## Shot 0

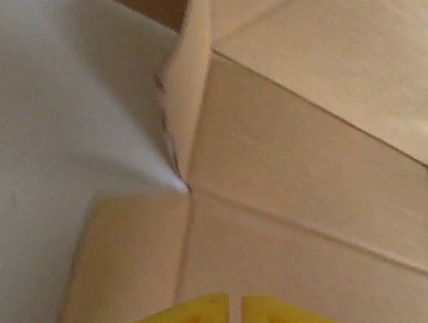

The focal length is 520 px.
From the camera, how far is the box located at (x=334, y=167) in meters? 0.20
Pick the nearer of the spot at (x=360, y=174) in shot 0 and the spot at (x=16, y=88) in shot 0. spot at (x=16, y=88) in shot 0
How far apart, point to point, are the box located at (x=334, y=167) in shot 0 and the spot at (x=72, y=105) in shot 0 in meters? 0.10
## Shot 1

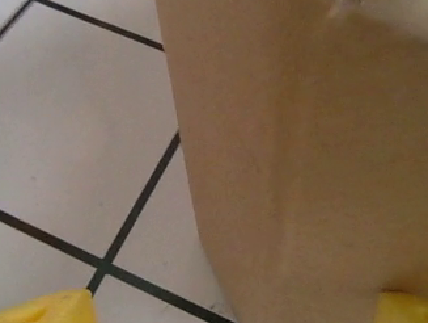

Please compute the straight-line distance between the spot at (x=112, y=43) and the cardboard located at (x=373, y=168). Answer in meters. 0.19
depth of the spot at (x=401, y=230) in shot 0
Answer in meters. 0.21
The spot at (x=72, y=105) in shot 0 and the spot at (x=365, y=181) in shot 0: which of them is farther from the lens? spot at (x=365, y=181) in shot 0
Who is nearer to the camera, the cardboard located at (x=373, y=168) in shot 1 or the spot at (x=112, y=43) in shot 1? cardboard located at (x=373, y=168) in shot 1
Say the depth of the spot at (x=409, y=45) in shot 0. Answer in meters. 0.15
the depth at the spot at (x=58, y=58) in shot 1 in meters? 0.23
